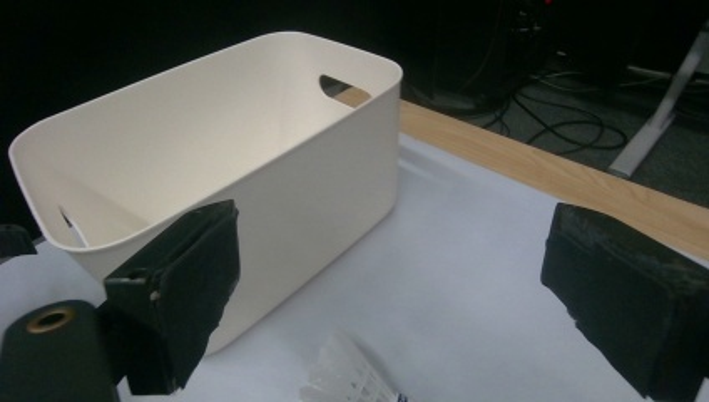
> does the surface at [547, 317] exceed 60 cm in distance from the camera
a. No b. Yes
a
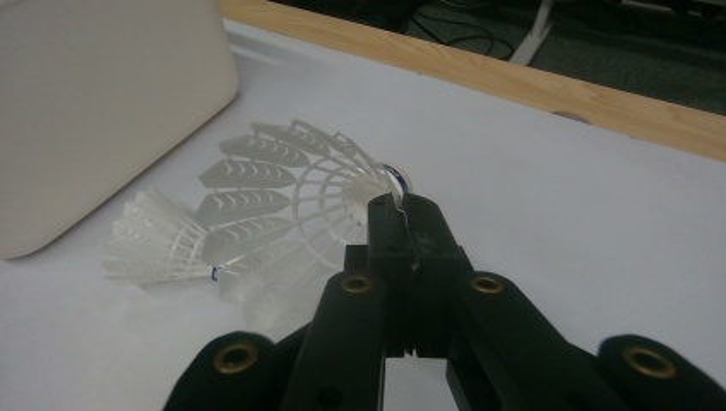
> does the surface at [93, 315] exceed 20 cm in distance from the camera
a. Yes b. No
a
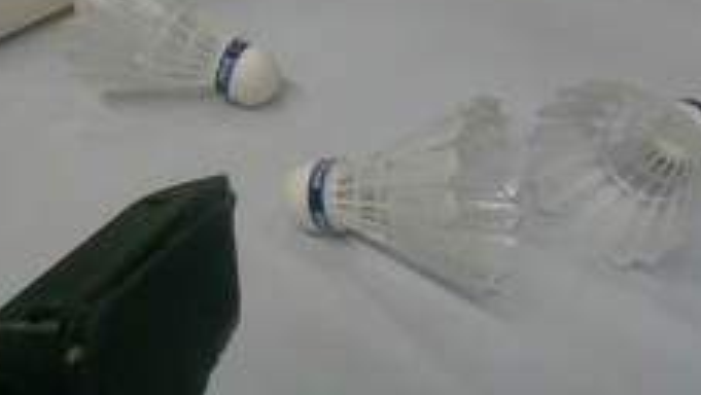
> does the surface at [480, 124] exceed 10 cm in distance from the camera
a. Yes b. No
a
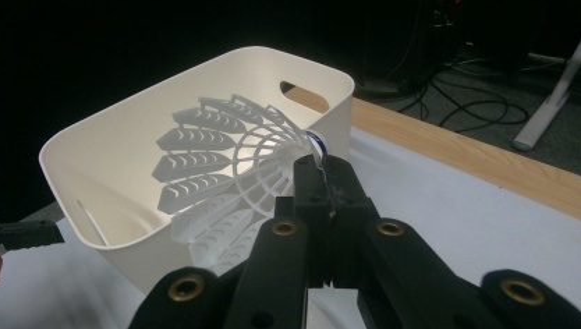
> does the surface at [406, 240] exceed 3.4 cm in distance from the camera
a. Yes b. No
a
